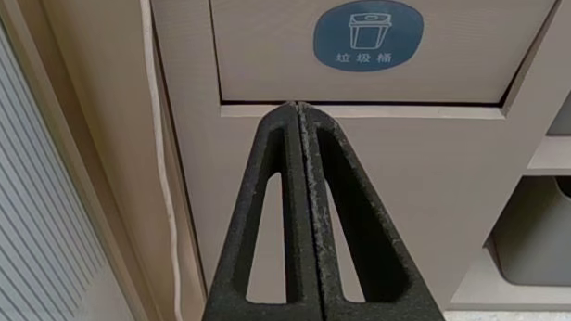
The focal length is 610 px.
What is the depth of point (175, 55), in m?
0.581
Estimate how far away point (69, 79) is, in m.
0.516
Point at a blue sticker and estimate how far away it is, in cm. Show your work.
Position in the image: (366, 31)
Endpoints: (313, 35), (421, 35)
Size in the image = 421 − 313 = 108 px
Real size ≈ 10.0 cm
Depth = focal length × real size ÷ size in the image = 610 × 10.0 ÷ 108 = 56.5 cm
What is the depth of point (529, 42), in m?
0.565
